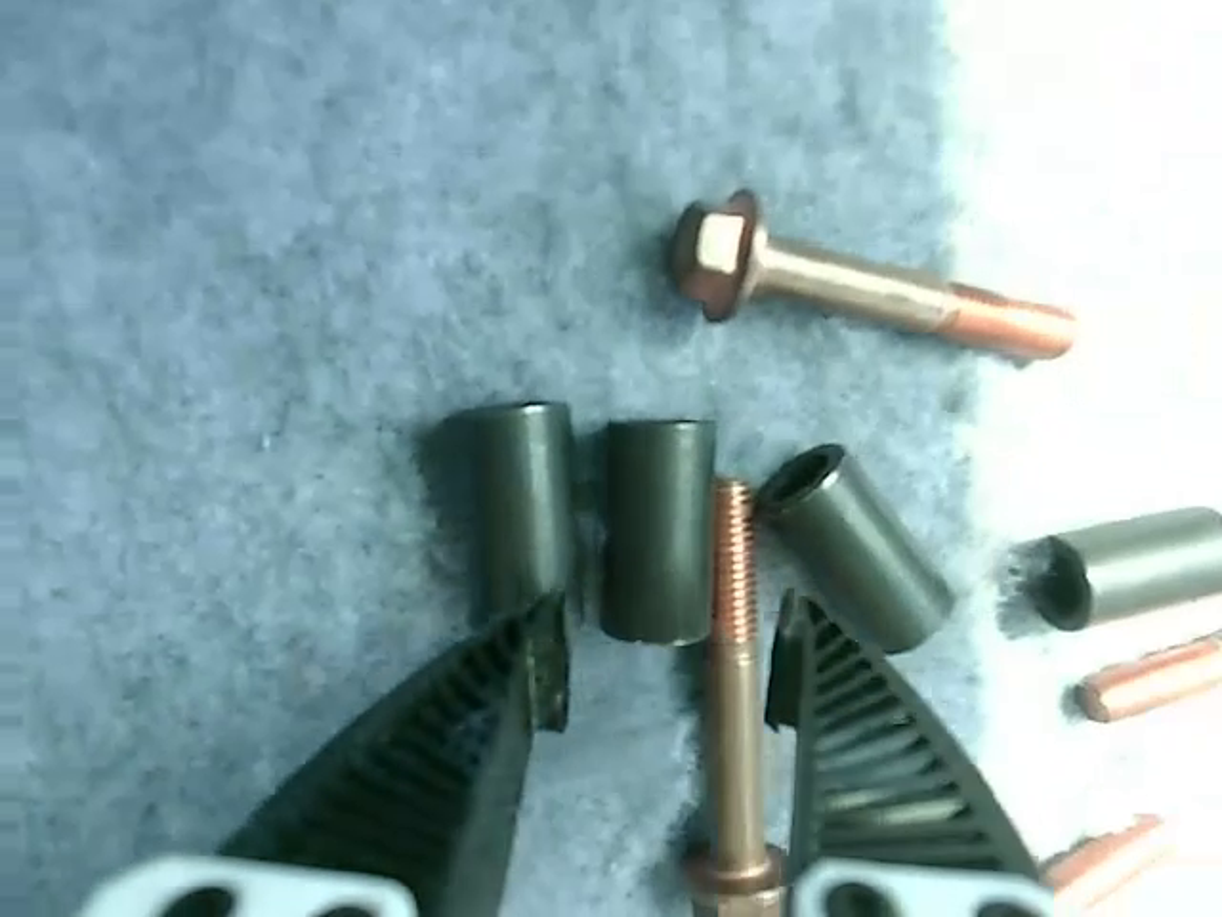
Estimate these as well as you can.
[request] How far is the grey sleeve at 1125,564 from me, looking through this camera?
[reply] roughly 14.9 cm
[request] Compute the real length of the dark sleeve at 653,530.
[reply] roughly 3.4 cm
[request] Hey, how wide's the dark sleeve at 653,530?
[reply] roughly 1.7 cm
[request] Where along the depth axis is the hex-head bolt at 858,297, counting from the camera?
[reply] roughly 13.7 cm
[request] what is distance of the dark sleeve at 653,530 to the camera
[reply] roughly 12.8 cm
